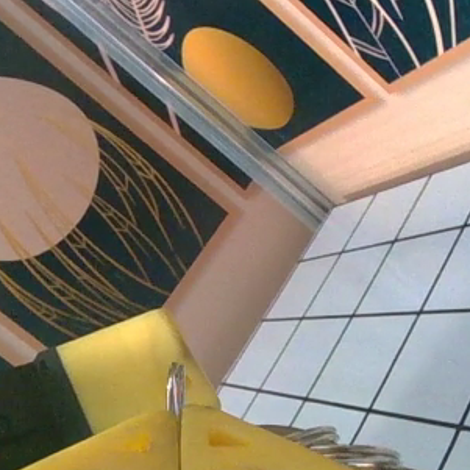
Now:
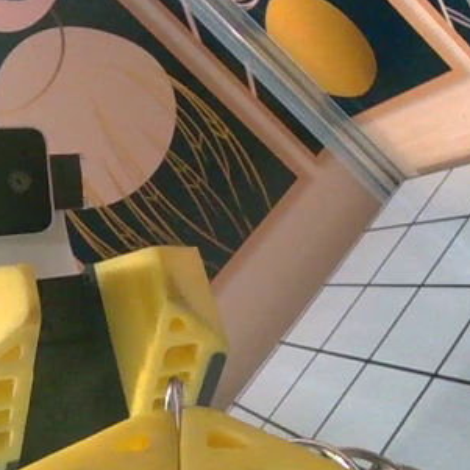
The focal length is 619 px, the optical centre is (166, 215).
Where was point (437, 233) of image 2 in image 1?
[366, 260]
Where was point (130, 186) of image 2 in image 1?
[56, 235]
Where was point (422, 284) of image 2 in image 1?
[354, 314]
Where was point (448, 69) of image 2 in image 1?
[361, 97]
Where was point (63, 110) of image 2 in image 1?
out of view
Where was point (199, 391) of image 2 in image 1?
out of view
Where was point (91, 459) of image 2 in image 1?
on the gripper
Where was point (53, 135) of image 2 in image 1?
out of view
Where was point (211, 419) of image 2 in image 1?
on the gripper
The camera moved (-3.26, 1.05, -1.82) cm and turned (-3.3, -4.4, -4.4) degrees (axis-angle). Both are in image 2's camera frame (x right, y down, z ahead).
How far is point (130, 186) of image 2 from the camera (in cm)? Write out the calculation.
Match in image 1: (56, 235)
Lens distortion: small
Corrected for the turn = (56, 235) rotated by (3.3, 4.4, 4.4) degrees = (105, 193)
Disparity in x = 105 - 130 = -25 px
Pixels from centre = 105 - 166 = -61 px
Depth = (focal length × move right - pixels from centre × move ahead) / disparity = (619 × (-3.26) - (-61) × (-1.82)) / (-25) = (-2017.94 - 111.02) / (-25) = -2128.96 / (-25) = 85.2 cm
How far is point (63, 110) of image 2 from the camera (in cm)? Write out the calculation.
Match in image 1: out of view, so can't triangulate
Depth ≈ 83.7 cm
